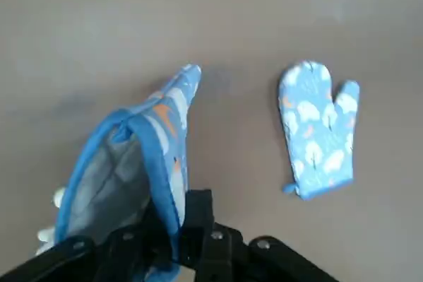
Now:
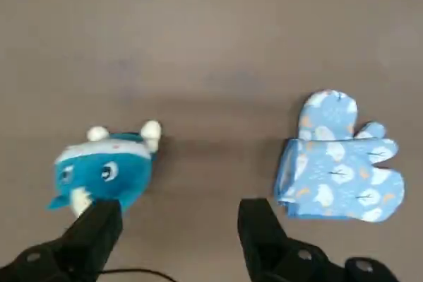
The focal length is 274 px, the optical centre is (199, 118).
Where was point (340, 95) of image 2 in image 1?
[311, 64]
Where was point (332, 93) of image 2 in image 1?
[304, 66]
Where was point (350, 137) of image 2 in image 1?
[331, 103]
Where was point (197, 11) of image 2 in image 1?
[136, 17]
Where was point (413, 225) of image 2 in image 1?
[401, 163]
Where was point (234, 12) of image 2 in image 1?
[179, 7]
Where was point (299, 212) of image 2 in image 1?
[304, 192]
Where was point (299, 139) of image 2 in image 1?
[286, 123]
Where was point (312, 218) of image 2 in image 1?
[317, 193]
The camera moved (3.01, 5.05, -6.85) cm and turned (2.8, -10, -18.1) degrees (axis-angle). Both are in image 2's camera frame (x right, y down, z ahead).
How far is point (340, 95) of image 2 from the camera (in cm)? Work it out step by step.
In image 1: (311, 64)
Lens distortion: small
With the camera's turn undone = (311, 64) rotated by (-2.8, 10, 18.1) degrees = (381, 122)
Shift in x = 381 − 340 = 41 px
Pixels from centre = 381 − 199 = 182 px
Depth = (focal length × move right − pixels from centre × move ahead) / shift = (274 × 3.01 − 182 × (-6.85)) / 41 = (824.74 − (-1246.7)) / 41 = 2071.44 / 41 = 50.5 cm
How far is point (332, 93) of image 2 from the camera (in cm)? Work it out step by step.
In image 1: (304, 66)
Lens distortion: small
With the camera's turn undone = (304, 66) rotated by (-2.8, 10, 18.1) degrees = (372, 121)
Shift in x = 372 − 332 = 40 px
Pixels from centre = 372 − 199 = 173 px
Depth = (focal length × move right − pixels from centre × move ahead) / shift = (274 × 3.01 − 173 × (-6.85)) / 40 = (824.74 − (-1185.05)) / 40 = 2009.79 / 40 = 50.2 cm
